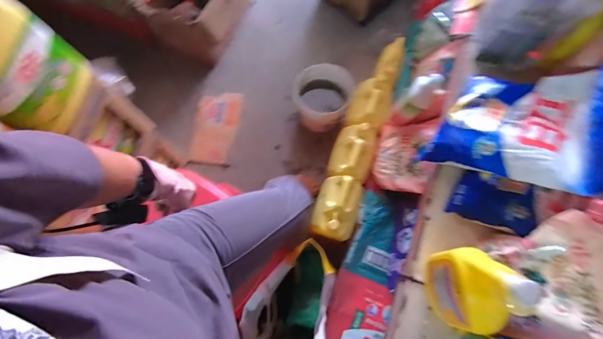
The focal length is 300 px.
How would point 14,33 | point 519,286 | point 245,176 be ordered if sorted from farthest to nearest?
point 245,176, point 14,33, point 519,286

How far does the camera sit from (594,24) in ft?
1.872

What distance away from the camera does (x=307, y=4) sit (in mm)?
1509

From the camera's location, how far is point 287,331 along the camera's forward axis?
3.135ft

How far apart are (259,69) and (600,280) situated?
4.156 feet

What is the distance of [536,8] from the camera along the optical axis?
547 millimetres

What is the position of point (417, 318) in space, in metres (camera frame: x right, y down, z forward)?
(0.211, 0.271, 0.545)

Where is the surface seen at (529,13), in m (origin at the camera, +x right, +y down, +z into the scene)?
(0.426, -0.292, 0.560)

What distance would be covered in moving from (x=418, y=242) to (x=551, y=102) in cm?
35.0

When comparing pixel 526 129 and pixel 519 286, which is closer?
pixel 519 286

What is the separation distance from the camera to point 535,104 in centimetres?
55.6

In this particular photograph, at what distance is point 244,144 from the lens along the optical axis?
4.119 feet

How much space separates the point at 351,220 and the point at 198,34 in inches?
37.06

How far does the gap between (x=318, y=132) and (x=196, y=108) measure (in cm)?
53.0

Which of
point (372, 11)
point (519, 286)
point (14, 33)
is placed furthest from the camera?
point (372, 11)

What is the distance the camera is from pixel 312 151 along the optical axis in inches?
47.42

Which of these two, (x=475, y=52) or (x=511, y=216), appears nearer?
(x=511, y=216)

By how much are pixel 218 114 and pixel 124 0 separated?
0.577 metres

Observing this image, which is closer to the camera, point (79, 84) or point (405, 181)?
point (79, 84)

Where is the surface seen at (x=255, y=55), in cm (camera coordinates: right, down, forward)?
(-21.0, -51.8, 136.5)

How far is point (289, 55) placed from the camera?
1394mm

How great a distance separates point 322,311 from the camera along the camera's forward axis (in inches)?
30.27

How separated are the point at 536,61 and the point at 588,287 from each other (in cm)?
49.0
